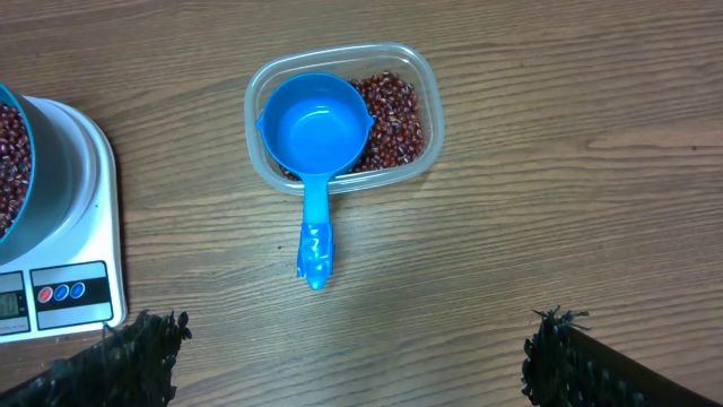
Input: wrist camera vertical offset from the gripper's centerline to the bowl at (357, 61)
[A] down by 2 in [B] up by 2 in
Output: [B]
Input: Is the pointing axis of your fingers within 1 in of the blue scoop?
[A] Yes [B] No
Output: [B]
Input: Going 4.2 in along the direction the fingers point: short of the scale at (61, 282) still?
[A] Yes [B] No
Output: [A]
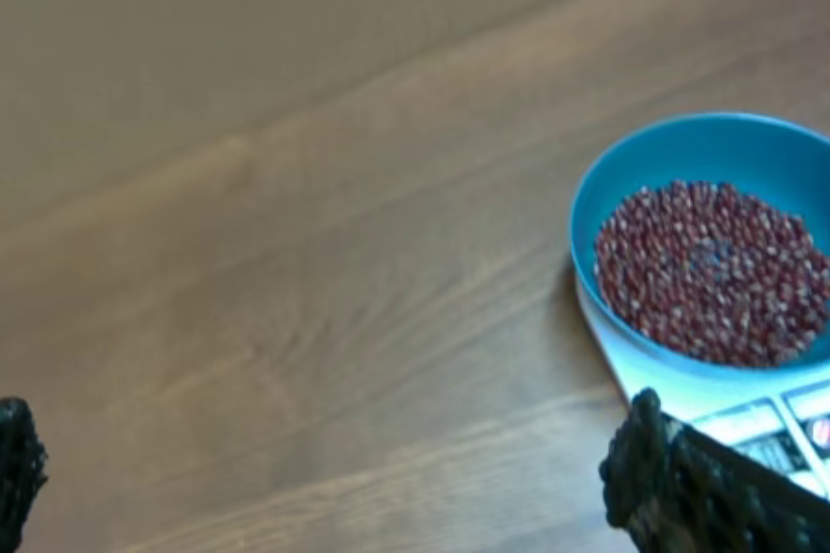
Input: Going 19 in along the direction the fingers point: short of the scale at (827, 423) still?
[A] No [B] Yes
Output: [A]
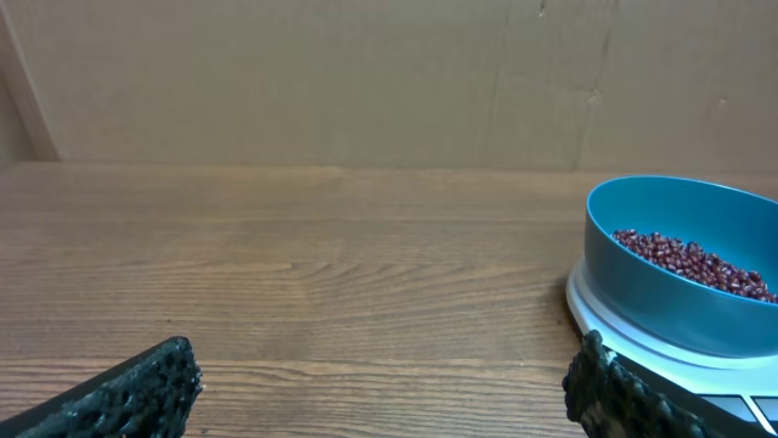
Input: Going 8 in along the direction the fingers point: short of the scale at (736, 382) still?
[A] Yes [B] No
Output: [B]
